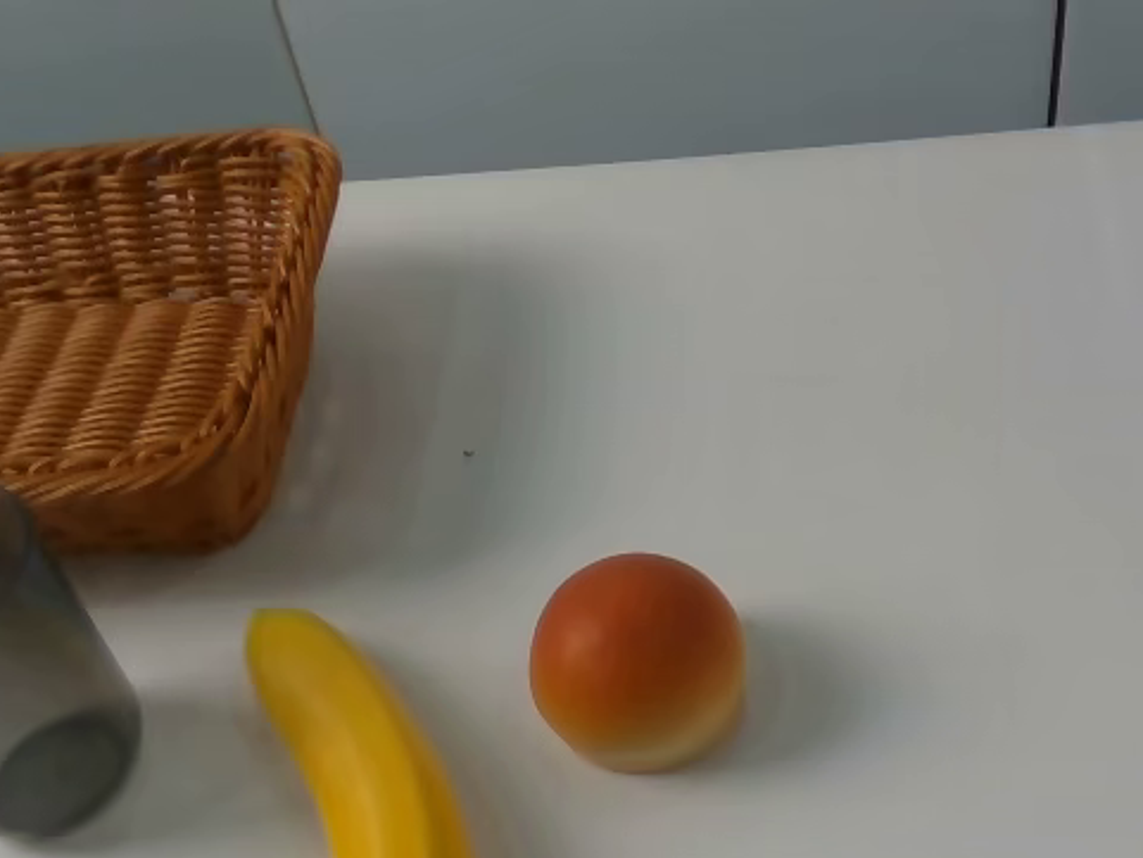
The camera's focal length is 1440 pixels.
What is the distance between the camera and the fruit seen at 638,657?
41.3 centimetres

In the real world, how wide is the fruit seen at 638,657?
6.4 centimetres

